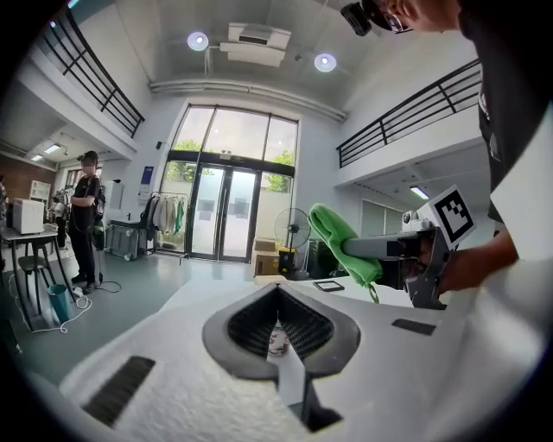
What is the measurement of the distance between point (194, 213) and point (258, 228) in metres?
1.682

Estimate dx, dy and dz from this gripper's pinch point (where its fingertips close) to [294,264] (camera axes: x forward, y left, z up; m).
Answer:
(2.785, -0.410, -0.990)

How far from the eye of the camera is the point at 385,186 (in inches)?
131.43

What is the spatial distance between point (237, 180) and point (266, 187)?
0.795 metres

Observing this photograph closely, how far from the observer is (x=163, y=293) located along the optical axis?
131.0 cm

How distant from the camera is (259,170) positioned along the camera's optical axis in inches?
131.32

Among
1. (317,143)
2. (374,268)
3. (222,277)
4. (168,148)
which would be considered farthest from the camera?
(317,143)

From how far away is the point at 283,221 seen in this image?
10.633 ft

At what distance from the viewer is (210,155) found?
9.940ft

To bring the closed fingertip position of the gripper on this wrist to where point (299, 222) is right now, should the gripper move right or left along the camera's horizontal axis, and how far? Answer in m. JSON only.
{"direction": "right", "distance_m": 0.456}

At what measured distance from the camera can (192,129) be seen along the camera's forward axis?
2.954 m

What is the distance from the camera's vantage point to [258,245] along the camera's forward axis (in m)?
2.839

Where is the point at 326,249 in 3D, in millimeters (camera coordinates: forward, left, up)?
(2698, -1093, -666)

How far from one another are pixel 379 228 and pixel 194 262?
585.6 cm

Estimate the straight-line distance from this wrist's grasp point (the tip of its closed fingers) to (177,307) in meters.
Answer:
0.482

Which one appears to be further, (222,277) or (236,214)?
(236,214)

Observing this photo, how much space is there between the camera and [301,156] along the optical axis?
11.113ft

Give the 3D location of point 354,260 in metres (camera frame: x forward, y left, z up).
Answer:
(0.169, -0.115, -0.060)

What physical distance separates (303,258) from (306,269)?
0.286 meters

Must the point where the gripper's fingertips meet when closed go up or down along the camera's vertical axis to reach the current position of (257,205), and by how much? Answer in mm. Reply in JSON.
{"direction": "up", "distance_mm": 429}

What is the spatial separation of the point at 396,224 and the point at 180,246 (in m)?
7.594

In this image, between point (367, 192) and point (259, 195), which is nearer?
point (259, 195)

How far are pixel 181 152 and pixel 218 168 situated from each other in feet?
3.915

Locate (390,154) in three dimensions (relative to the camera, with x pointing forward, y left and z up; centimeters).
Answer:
(190.7, -223.9, 129.0)

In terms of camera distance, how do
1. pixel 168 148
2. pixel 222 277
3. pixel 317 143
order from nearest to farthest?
pixel 222 277 < pixel 168 148 < pixel 317 143

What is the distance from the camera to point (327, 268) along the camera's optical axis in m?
2.697

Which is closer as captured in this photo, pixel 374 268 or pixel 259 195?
pixel 374 268
